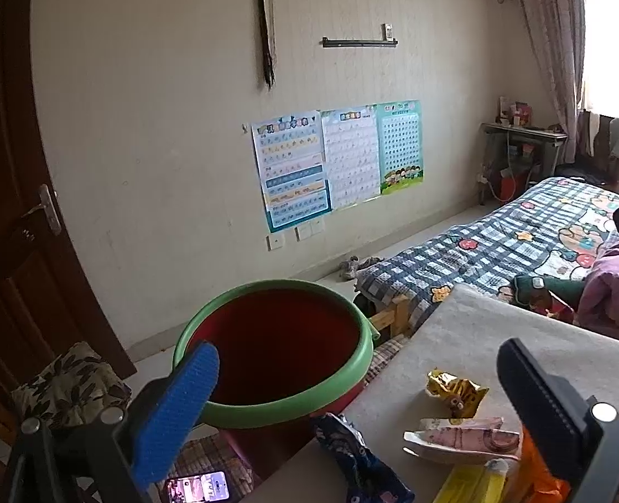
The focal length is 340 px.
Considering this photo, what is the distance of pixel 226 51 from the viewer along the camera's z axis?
1.308m

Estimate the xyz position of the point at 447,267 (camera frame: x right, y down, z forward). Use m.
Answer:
(0.465, 0.056, 1.085)

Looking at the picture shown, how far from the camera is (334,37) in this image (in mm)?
1534

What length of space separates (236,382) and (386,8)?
2040mm

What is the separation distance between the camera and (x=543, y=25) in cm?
174.2

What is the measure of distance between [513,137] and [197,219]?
97.82 inches

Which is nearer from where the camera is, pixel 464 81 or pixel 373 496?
pixel 373 496

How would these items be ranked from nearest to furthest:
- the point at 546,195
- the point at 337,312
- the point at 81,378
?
the point at 337,312, the point at 81,378, the point at 546,195

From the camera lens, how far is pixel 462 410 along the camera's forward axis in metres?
0.283

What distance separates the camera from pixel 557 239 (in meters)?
1.145

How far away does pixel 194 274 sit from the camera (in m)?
1.621

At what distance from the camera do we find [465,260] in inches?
43.71

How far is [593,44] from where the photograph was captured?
151.2cm

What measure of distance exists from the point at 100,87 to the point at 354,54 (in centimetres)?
129.4

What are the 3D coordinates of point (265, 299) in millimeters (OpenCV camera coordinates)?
(-63, 67, 480)

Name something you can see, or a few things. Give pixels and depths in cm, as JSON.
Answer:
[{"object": "phone", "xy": [198, 488], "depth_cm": 59.4}, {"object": "dark blue wrapper", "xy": [367, 474], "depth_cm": 23.4}]

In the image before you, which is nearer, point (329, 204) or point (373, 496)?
point (373, 496)

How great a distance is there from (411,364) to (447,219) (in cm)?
233.1
